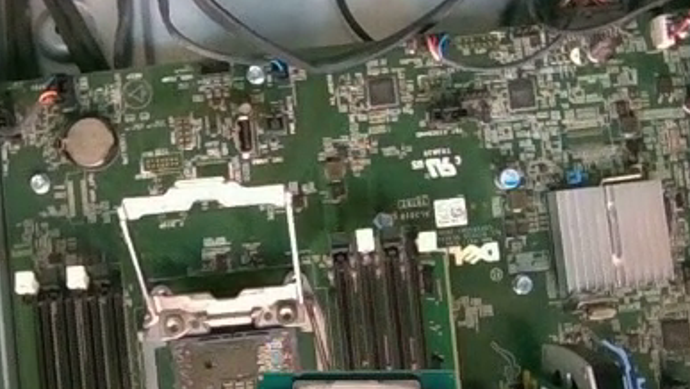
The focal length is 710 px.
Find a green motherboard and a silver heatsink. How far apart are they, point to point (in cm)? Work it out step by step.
Green motherboard: at (437, 181), depth ~ 29.5 cm
Silver heatsink: at (612, 229), depth ~ 28.5 cm
Offset across the image ~ 7.2 cm
Depth offset = 29.5 - 28.5 = 1.0 cm
Straight-line distance = sqrt(offset across the image**2 + depth offset**2) = sqrt(7.2**2 + 1.0**2) = 7.3 cm
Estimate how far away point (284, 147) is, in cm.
29.6
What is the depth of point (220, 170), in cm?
29.6
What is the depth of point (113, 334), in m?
0.287
